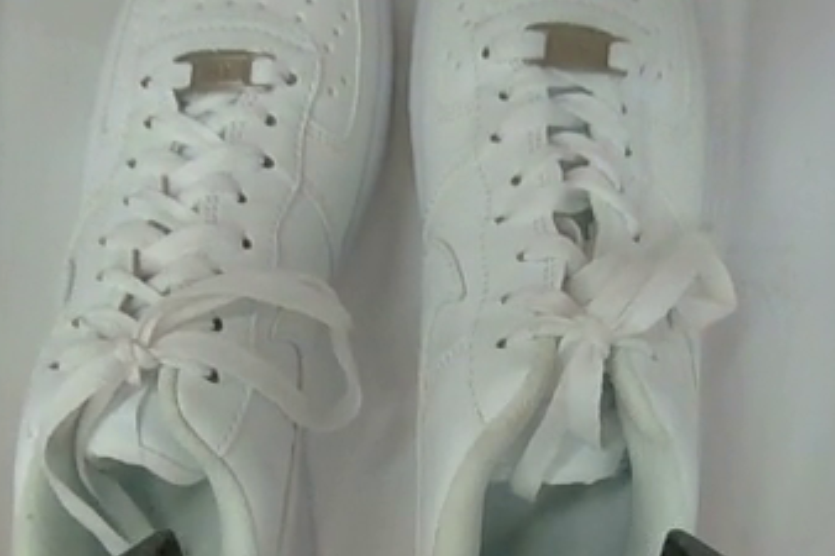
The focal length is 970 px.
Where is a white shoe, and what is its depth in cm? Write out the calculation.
Location: (574, 280)
Edge pixels: (424, 314), (728, 312)
Span in the image = sqrt((728 - 424)^2 + (314 - 312)^2) = 304 px
Real span ≈ 8.2 cm
Distance = focal length * real span / span in the image = 970 * 8.2 / 304 = 26.2 cm
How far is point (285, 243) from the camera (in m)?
0.262
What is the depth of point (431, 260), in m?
0.272
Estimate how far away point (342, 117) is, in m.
0.283
